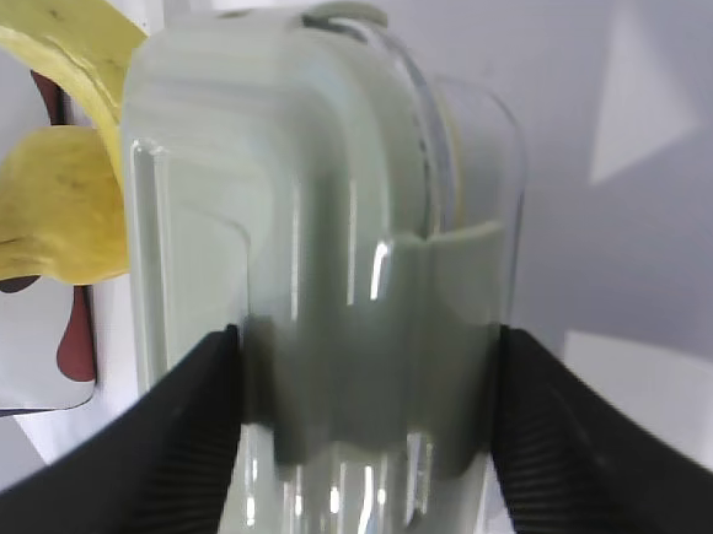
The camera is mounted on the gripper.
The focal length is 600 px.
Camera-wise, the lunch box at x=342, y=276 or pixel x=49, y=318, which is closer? lunch box at x=342, y=276
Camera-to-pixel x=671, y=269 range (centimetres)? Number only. 11.9
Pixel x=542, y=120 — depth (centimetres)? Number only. 13.3
